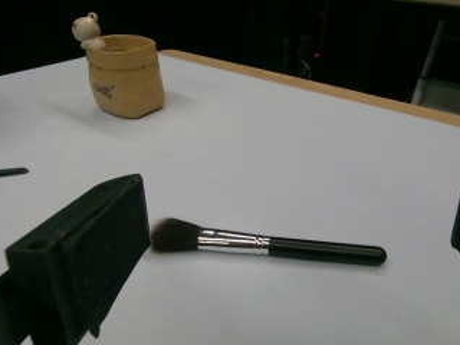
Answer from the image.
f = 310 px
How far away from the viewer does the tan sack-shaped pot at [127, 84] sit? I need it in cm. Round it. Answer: 34
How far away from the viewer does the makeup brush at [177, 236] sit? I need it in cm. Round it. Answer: 20
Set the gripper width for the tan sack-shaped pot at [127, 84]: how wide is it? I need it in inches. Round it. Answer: 3
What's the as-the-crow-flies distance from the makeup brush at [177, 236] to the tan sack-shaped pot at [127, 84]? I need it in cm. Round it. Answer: 22
